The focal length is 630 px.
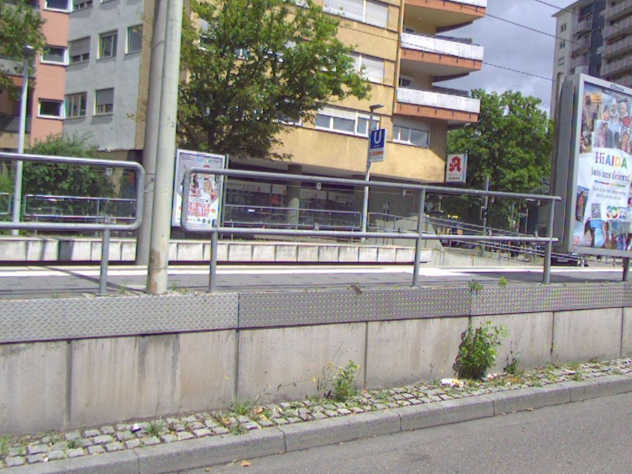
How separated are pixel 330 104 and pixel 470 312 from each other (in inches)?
1034

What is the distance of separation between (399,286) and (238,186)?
2823 centimetres

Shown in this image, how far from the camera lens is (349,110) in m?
31.8

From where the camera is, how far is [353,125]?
32.0 metres

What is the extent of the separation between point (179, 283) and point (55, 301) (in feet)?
3.02

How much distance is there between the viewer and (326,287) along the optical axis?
5.15 meters

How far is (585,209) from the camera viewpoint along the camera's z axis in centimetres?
699

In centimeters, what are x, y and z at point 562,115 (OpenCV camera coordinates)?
(266, -125, 678)

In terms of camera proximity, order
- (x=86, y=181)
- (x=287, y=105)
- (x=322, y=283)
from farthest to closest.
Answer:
1. (x=287, y=105)
2. (x=86, y=181)
3. (x=322, y=283)

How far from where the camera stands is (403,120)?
3354 centimetres

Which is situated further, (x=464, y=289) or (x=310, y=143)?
(x=310, y=143)

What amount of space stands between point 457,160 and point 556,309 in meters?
28.2

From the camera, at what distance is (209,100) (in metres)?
24.2

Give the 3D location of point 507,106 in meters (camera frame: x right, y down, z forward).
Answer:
(13.28, -8.71, 43.62)

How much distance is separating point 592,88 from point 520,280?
222 centimetres

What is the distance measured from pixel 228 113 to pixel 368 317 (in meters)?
19.3

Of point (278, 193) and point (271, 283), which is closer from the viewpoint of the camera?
point (271, 283)

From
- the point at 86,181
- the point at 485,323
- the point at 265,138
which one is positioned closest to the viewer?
the point at 485,323

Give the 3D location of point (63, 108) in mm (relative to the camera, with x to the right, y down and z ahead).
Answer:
(-13527, -6603, 33338)

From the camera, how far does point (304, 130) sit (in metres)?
30.5

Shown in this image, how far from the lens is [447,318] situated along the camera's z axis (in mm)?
5850

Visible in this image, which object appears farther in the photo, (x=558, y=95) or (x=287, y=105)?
(x=287, y=105)

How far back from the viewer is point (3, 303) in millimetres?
3863
